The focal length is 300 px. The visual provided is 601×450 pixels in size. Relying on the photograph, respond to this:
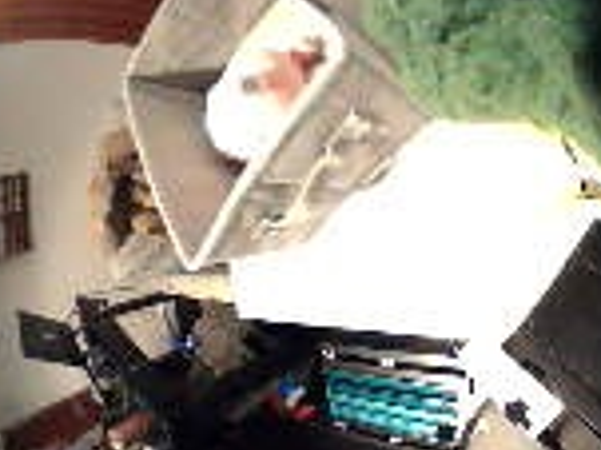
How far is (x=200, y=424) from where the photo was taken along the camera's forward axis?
2.410ft

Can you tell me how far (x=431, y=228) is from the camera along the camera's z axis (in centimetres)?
28.3

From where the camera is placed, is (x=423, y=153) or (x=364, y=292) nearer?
(x=423, y=153)

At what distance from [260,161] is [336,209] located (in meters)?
0.161

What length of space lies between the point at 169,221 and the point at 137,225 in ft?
2.521

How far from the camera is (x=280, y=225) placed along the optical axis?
10.65 inches

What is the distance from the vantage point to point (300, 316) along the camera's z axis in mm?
411

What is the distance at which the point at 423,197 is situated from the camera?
28.9cm

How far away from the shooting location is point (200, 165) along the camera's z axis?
0.385 meters

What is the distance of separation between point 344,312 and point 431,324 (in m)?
0.115

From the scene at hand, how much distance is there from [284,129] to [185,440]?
2.786ft

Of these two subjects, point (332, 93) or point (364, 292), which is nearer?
point (332, 93)

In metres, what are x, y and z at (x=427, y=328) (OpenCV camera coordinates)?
(0.133, 0.109, 0.286)

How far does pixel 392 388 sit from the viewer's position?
373 millimetres

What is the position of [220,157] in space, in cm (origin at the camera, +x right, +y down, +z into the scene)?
(-10.8, -9.1, 41.8)

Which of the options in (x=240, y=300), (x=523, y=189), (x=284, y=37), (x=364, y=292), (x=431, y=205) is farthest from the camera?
(x=240, y=300)

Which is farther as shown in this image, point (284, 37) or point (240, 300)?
point (240, 300)

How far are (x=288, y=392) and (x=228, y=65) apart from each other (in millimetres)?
1051

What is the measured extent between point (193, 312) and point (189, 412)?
1873 millimetres

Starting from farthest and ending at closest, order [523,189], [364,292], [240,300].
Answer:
1. [240,300]
2. [364,292]
3. [523,189]

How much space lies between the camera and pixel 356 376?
16.23 inches

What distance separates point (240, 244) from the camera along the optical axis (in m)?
0.292

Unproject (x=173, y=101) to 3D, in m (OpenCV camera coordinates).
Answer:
(-0.191, -0.181, 0.436)
